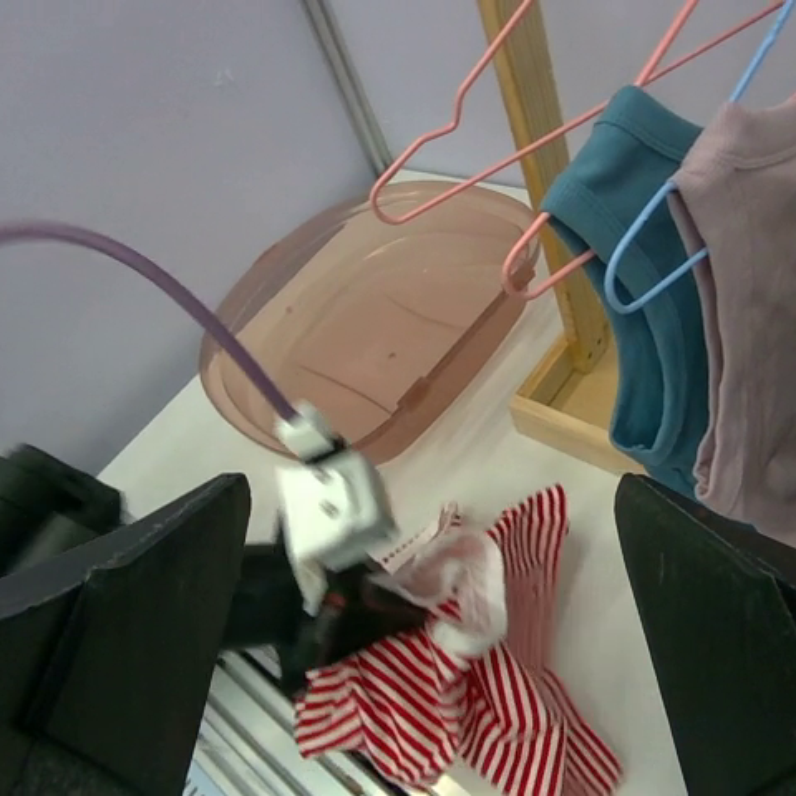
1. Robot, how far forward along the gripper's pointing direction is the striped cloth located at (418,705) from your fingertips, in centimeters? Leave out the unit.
3.4
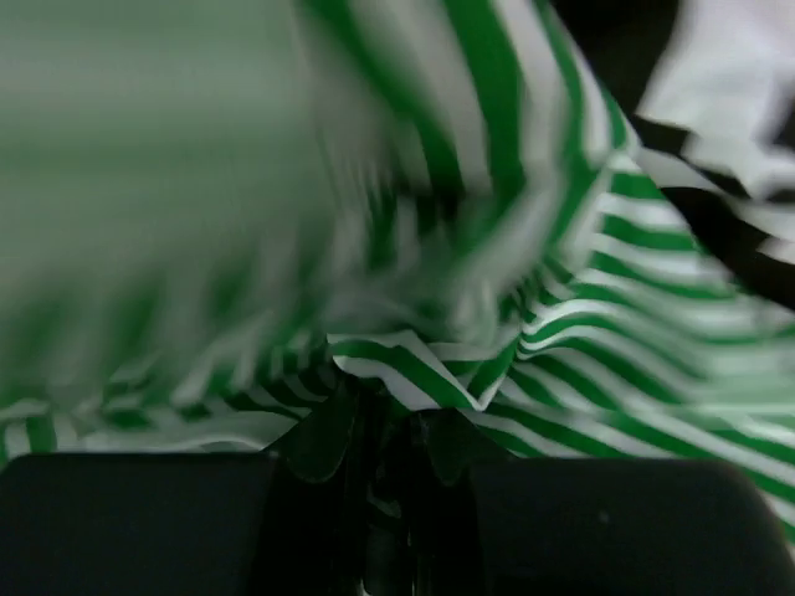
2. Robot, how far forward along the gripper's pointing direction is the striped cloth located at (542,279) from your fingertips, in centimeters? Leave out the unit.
2.0
